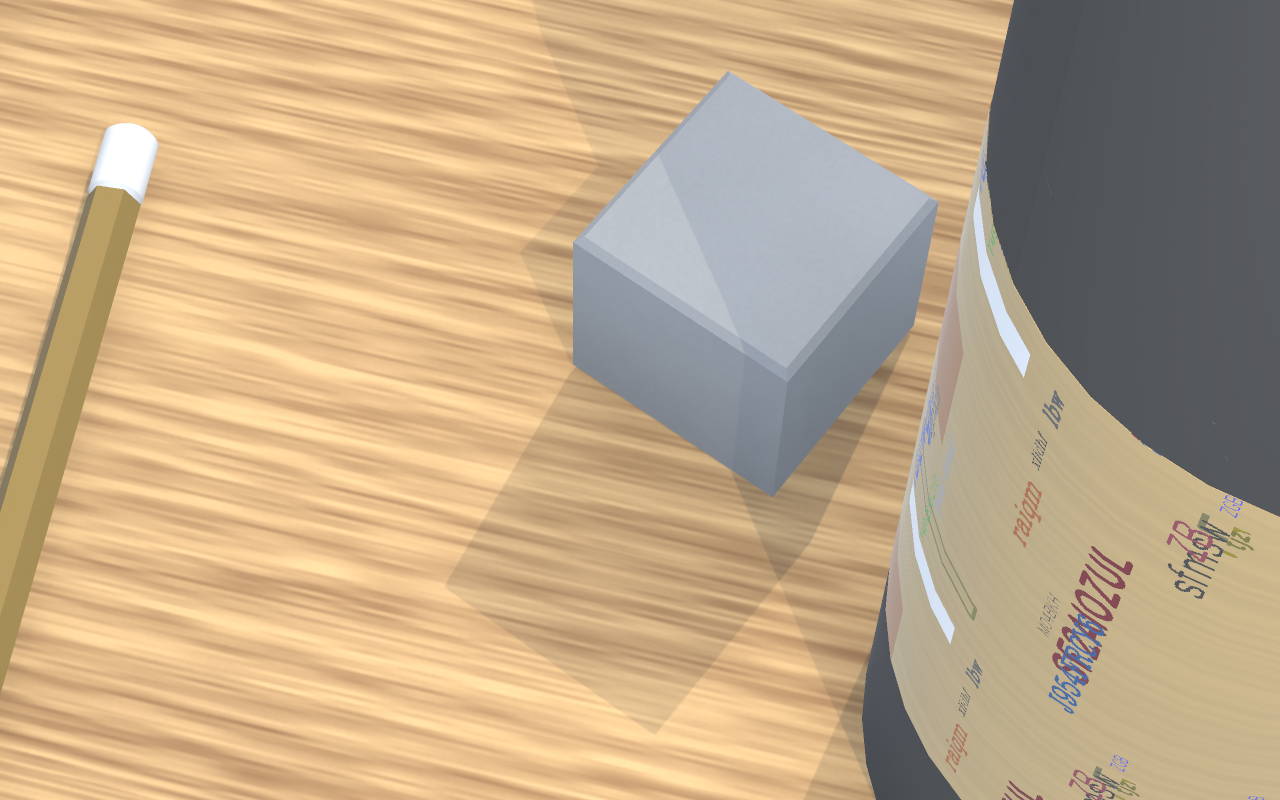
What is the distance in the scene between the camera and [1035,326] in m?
0.31

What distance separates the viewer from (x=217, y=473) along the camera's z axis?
0.47 meters

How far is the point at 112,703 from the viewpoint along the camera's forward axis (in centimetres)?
45.4

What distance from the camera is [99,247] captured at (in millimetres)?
484

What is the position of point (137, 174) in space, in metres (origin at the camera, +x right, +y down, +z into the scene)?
(-0.084, -0.038, 0.492)

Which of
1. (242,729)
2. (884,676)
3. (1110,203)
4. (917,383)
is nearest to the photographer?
(1110,203)

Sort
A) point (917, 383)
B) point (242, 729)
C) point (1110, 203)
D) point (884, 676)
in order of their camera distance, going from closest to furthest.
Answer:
point (1110, 203), point (884, 676), point (242, 729), point (917, 383)

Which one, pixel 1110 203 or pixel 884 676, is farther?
pixel 884 676

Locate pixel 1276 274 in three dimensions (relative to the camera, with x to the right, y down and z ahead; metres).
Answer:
(0.058, -0.011, 0.267)

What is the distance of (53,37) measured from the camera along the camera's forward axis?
0.51 m

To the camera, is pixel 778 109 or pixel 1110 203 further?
pixel 778 109

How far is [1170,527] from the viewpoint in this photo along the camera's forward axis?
31.3 cm

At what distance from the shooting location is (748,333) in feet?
1.45

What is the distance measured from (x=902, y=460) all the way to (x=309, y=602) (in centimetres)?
9.8

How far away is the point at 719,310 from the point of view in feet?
1.46

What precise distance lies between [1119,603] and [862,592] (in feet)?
0.44

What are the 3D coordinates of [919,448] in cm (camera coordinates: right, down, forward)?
(3.6, 0.6, 38.2)

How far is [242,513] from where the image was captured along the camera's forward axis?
47.0 cm

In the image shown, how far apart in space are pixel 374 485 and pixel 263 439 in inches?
0.79

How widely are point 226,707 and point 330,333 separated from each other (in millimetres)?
68

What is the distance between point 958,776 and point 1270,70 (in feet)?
0.58

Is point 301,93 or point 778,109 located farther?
point 301,93

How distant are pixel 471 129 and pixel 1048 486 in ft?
0.66
